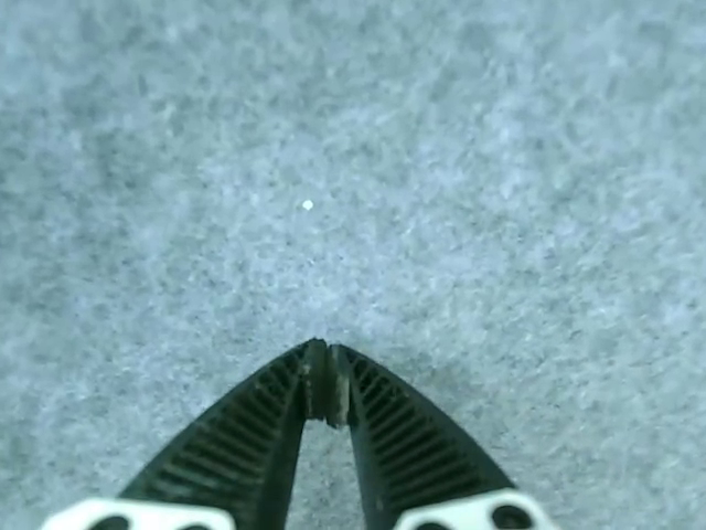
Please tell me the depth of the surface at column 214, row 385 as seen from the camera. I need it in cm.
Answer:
approximately 13.8 centimeters
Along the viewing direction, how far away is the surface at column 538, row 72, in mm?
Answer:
approximately 103 millimeters
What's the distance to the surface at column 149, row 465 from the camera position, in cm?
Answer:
approximately 8.8 centimeters
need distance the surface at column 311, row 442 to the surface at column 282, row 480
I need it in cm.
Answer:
approximately 4.9 centimeters
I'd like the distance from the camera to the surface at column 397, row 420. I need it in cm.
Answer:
approximately 9.9 centimeters
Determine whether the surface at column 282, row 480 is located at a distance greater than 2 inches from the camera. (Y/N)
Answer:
Y
